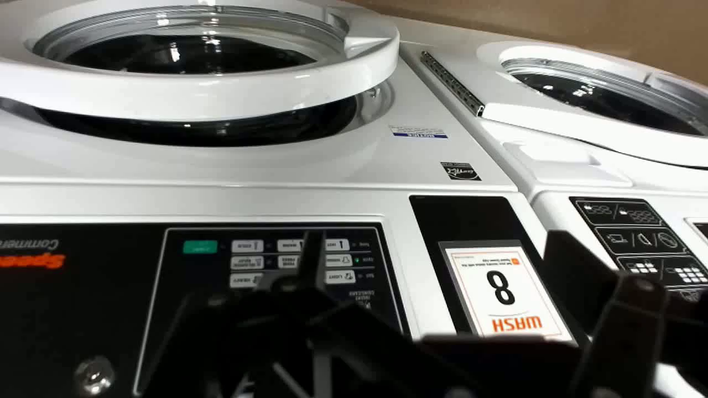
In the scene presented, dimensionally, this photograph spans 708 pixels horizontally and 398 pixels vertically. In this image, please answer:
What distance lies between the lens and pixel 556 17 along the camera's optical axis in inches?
47.56

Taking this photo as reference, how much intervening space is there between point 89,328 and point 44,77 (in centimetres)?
24.8

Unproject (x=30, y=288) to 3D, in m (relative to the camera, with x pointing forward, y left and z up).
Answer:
(0.260, 0.209, -0.057)

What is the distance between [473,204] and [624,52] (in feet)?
4.118

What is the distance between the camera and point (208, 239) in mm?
315

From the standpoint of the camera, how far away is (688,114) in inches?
31.07

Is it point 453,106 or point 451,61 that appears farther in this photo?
point 451,61

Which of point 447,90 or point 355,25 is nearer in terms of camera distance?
point 355,25

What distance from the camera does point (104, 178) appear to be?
1.151 ft

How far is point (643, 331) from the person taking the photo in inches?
3.48

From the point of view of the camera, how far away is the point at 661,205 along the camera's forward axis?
47.8 cm

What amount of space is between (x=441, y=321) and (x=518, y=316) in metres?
0.064

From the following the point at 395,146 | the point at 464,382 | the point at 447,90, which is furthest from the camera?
the point at 447,90

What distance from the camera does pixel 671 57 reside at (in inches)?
52.34

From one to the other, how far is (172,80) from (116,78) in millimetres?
47

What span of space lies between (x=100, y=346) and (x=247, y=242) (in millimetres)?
116

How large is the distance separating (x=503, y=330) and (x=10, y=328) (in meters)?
0.318

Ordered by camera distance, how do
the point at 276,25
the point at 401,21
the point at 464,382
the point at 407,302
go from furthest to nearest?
the point at 401,21, the point at 276,25, the point at 407,302, the point at 464,382

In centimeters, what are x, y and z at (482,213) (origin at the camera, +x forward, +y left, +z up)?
(40.2, -12.4, -1.3)

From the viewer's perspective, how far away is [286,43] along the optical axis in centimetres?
73.3

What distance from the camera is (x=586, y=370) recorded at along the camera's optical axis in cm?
7.5

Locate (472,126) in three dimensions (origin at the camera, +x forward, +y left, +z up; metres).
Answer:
(0.566, -0.161, 0.103)

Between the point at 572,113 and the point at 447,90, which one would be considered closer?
the point at 572,113
